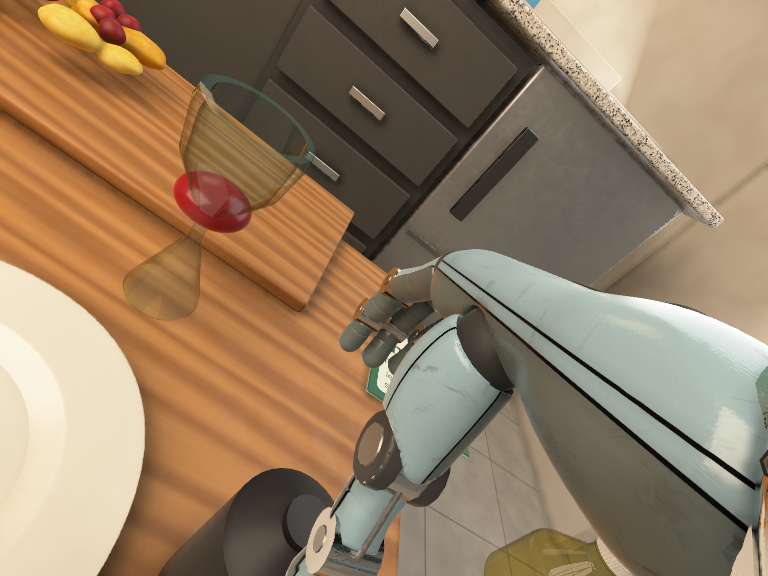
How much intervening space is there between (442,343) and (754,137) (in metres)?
3.26

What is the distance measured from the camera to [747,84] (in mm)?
2198

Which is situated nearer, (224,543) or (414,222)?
(224,543)

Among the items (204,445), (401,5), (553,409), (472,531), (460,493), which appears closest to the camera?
(553,409)

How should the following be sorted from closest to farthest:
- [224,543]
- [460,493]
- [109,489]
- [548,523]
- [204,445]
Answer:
1. [224,543]
2. [109,489]
3. [204,445]
4. [460,493]
5. [548,523]

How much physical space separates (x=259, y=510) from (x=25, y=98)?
0.70m

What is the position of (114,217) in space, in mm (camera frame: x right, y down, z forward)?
(-399, -104, 570)

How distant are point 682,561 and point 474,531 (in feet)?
6.58

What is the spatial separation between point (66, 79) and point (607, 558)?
1.11 metres

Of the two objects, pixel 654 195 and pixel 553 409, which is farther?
pixel 654 195

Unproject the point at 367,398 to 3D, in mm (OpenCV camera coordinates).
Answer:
(-28, 188, 655)

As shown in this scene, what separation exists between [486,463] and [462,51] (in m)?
2.05

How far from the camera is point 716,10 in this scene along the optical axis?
2.06 m

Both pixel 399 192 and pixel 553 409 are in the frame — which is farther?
pixel 399 192

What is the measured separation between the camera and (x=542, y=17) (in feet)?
6.69

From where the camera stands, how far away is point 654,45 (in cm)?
215.1

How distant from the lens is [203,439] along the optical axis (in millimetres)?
427

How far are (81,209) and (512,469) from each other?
240.9 cm

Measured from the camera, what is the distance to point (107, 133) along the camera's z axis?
0.65m

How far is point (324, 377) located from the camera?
2.041 feet

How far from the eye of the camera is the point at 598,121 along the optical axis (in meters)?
1.73

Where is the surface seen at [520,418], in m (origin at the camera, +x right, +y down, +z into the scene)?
(0.981, 0.938, 2.769)

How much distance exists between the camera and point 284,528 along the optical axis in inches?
10.24
